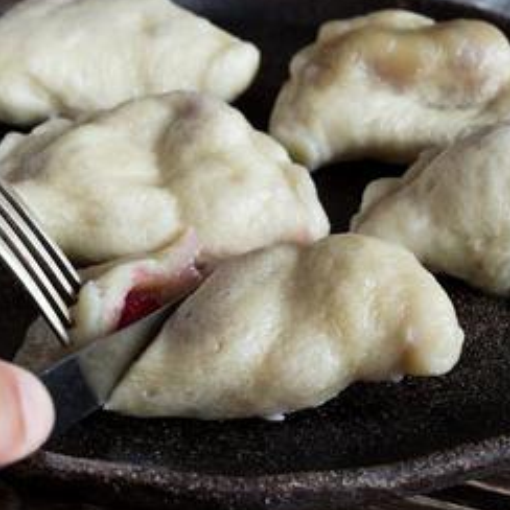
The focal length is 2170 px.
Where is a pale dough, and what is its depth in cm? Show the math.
Pixel: (291, 331)
Opposite edges: (36, 360), (446, 297)
Apparent size = √((446 - 36)² + (360 - 297)²) = 415 px
Real size ≈ 10.4 cm
Depth = focal length × real size / apparent size = 2170 × 10.4 / 415 = 54.4 cm
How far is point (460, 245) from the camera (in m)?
0.581
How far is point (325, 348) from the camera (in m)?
0.540
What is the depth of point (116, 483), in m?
0.512
